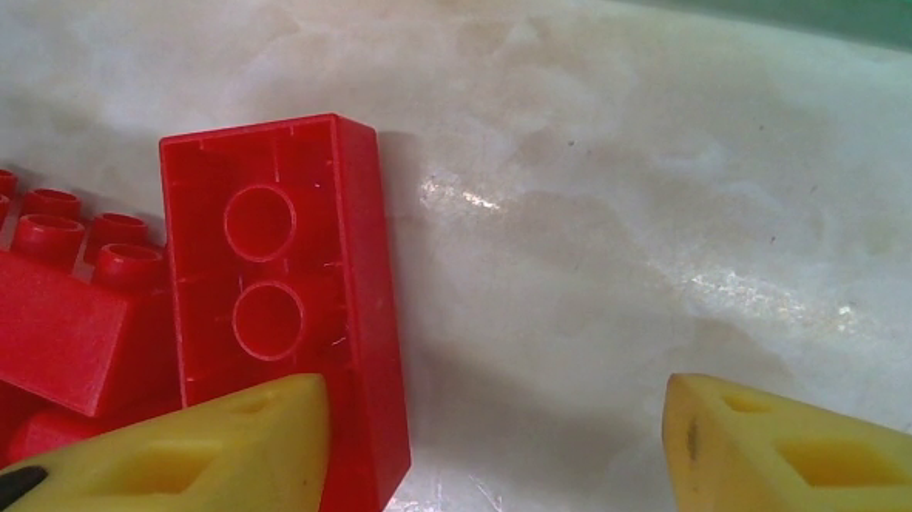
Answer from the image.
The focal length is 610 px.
Looking through the wrist camera, the vertical separation between the gripper's forward line and the red brick near (286, 293) is 1.1 centimetres up.
The side offset from the fingertips to the red brick near (286, 293) works out to 3.5 centimetres to the left.
The gripper's remaining advance to be level with the red brick near (286, 293) is 1.3 centimetres.
